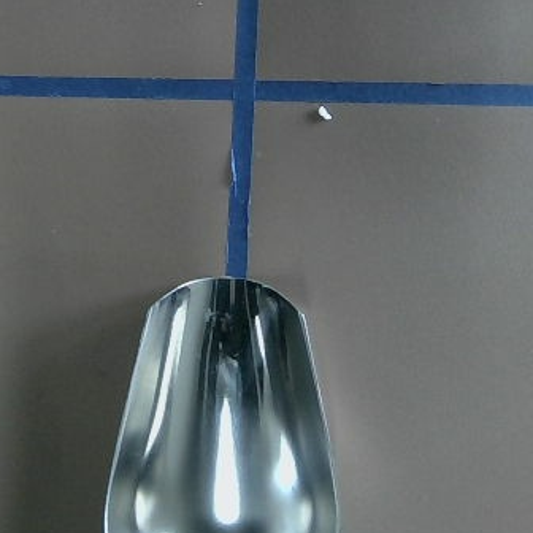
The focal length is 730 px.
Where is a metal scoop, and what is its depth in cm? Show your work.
Location: (222, 471)
Edge pixels: (122, 422), (324, 422)
Size in the image = 324 - 122 = 202 px
Actual size ≈ 8.8 cm
Distance = focal length * actual size / size in the image = 730 * 8.8 / 202 = 31.8 cm
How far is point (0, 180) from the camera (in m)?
0.362
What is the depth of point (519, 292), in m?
0.335
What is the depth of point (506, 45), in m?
0.340
